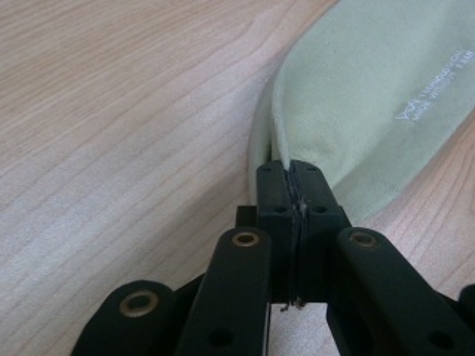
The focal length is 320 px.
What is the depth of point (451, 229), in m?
0.134
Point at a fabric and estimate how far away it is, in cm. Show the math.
Location: (377, 95)
Opposite edges: (313, 24), (439, 148)
Apparent span = √((439 − 313)² + (148 − 24)²) = 177 px
Real span ≈ 7.2 cm
Depth = focal length × real span / apparent span = 320 × 7.2 / 177 = 13.0 cm
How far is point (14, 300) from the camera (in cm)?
10.1
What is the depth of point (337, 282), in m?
0.071
